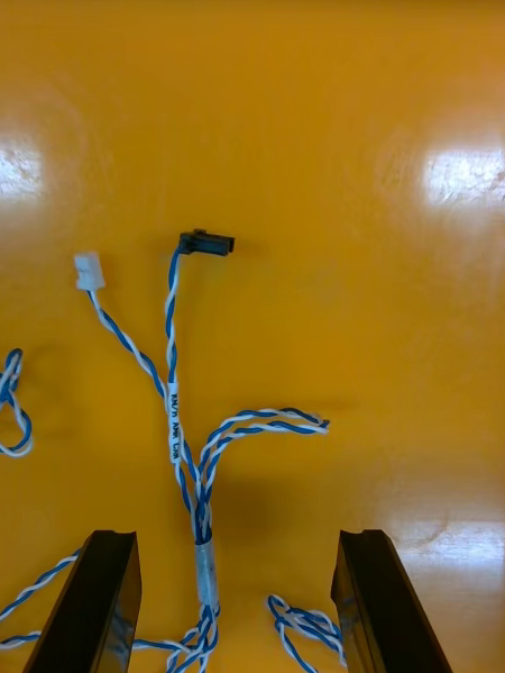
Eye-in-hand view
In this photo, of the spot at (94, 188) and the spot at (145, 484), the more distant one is the spot at (145, 484).
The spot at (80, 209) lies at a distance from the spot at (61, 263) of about 1.4 centimeters.
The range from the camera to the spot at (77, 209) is 10.4 centimeters.
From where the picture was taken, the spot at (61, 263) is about 10.8 centimeters away.
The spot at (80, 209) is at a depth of 10.4 centimeters.
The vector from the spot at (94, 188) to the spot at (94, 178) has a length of 0.2 centimeters.
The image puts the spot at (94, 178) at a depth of 10.3 centimeters.
